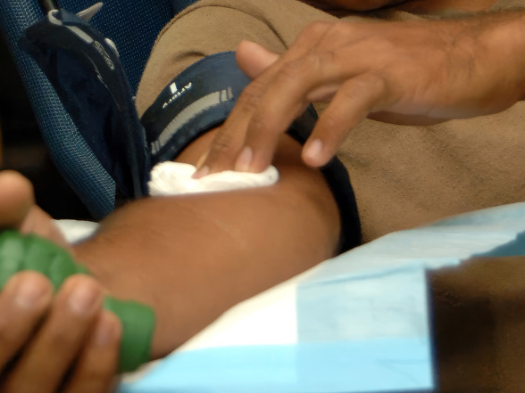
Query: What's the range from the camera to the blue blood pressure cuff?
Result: around 51.4 cm
